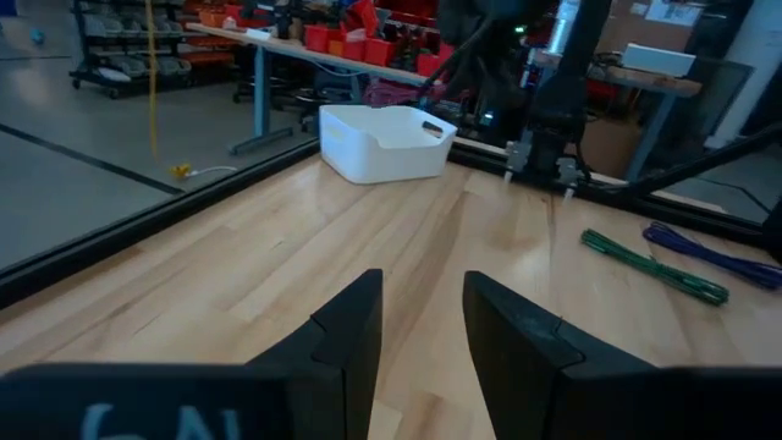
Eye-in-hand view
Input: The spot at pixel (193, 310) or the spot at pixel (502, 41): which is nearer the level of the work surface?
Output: the spot at pixel (193, 310)
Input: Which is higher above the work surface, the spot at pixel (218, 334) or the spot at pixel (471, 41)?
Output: the spot at pixel (471, 41)
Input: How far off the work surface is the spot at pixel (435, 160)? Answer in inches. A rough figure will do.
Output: 1 inch
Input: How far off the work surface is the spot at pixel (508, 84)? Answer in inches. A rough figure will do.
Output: 7 inches
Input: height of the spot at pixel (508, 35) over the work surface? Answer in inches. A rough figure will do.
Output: 9 inches
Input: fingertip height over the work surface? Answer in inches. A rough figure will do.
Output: 7 inches
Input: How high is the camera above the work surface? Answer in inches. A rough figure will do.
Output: 10 inches
